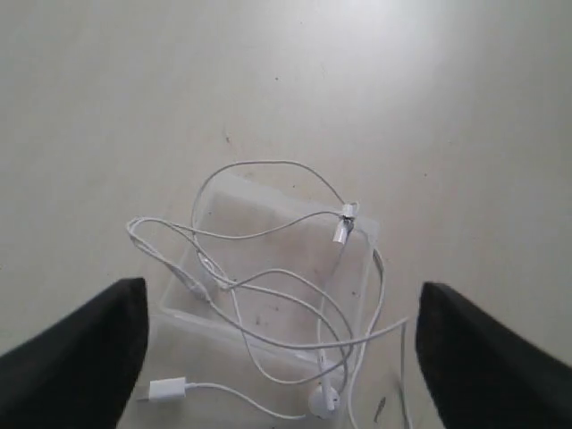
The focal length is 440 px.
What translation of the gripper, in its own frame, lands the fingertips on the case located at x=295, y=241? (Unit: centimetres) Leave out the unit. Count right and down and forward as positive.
0.5, 5.6, 15.4
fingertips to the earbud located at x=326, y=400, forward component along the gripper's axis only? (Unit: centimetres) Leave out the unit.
8.4
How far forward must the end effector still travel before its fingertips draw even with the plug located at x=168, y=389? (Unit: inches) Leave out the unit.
3.2
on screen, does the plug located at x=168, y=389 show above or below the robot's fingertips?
Below.
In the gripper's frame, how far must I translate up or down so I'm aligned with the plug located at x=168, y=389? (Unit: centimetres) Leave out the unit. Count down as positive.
10.5
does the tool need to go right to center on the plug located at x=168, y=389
No.
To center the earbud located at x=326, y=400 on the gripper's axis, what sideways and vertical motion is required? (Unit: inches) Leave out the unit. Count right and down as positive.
0.8, 4.6
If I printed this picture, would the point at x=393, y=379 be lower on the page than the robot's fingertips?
Yes.
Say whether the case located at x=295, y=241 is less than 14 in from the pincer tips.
Yes.
